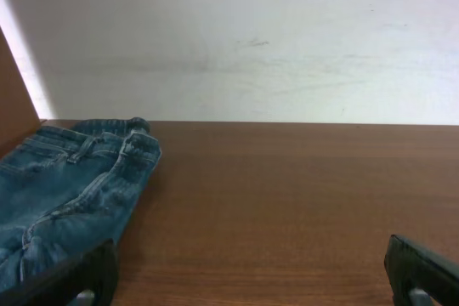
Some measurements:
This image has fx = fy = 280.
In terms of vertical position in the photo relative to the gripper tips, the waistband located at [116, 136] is further up.
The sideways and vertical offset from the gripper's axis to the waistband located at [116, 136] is 22 cm to the left and 9 cm down.
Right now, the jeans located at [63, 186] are 36 cm from the gripper tips.
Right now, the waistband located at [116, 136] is 41 cm from the gripper tips.
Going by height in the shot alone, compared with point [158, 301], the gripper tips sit higher.
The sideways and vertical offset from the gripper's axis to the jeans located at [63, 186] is 25 cm to the left and 12 cm down.
